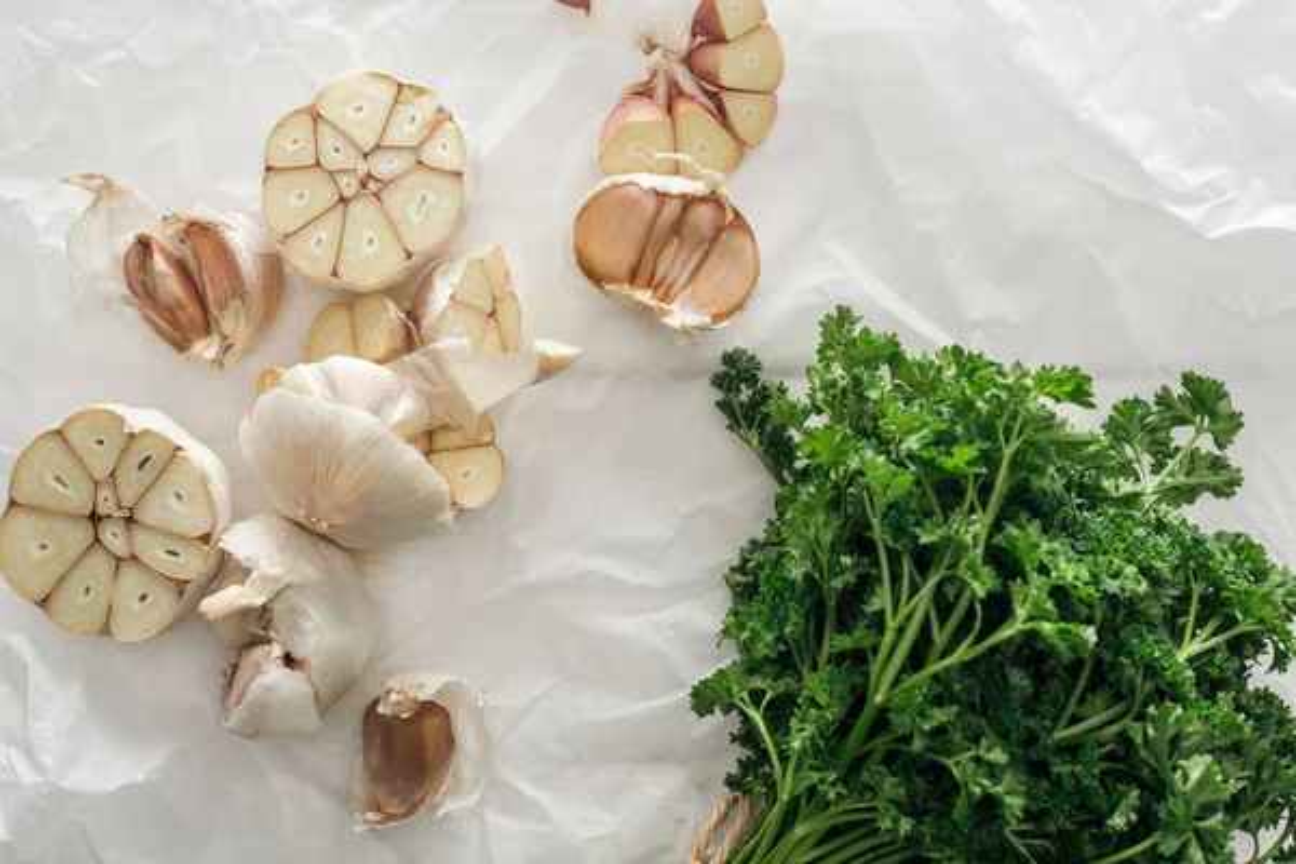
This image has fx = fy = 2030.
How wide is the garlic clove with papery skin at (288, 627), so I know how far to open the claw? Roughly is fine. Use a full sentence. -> The width across the garlic clove with papery skin at (288, 627) works out to 4 cm.
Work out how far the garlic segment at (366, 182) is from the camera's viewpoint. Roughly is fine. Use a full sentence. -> The garlic segment at (366, 182) has a depth from the camera of 48 cm.
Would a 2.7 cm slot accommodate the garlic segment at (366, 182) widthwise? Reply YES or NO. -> NO
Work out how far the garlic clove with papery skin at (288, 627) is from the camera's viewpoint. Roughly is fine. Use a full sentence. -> From where the picture was taken, the garlic clove with papery skin at (288, 627) is about 47 cm away.
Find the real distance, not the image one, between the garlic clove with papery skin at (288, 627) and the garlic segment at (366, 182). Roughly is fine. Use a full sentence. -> Between the garlic clove with papery skin at (288, 627) and the garlic segment at (366, 182), the distance is 11 cm.
